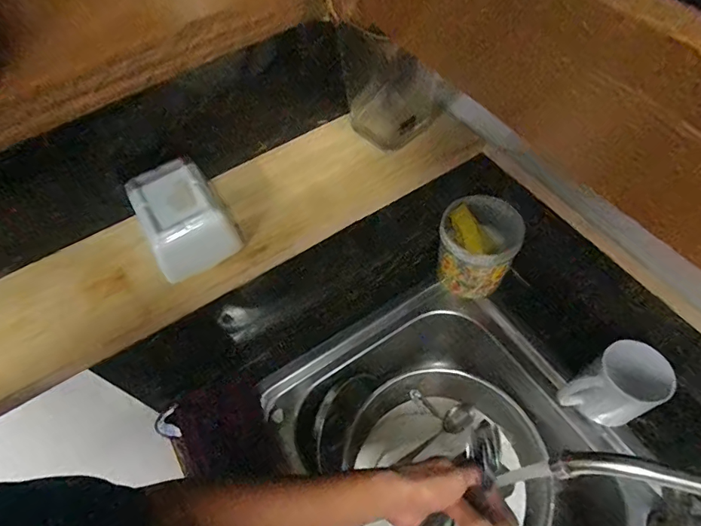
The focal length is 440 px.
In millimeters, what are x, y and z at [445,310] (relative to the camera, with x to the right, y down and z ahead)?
(152, 76, 711)

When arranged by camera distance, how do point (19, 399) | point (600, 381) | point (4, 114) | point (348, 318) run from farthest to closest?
point (348, 318)
point (600, 381)
point (19, 399)
point (4, 114)

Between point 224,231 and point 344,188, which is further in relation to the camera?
point 344,188

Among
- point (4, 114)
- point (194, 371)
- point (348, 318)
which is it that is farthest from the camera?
point (348, 318)

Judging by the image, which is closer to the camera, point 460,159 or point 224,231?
point 224,231

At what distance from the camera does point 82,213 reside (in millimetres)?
351

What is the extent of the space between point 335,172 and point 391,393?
48.0cm

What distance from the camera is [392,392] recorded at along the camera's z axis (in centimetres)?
74.7

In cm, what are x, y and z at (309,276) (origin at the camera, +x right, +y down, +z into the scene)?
(-6.2, 2.0, 66.1)

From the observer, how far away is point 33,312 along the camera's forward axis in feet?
1.093

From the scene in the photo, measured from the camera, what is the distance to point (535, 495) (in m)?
0.655

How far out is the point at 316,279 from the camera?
0.669 metres

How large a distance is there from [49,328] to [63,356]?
3.0 cm

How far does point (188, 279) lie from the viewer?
33.6 cm

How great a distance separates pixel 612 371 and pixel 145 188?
21.71 inches

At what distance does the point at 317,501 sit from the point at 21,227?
35.2cm

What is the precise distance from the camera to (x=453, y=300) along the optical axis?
703mm

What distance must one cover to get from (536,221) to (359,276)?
0.907 feet

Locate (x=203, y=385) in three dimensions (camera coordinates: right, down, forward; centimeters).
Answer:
(-21.4, 17.8, 64.1)

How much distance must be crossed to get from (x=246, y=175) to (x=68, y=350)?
19.2 cm

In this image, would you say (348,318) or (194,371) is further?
(348,318)

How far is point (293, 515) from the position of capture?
1.387 ft

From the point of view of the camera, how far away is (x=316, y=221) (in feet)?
1.196
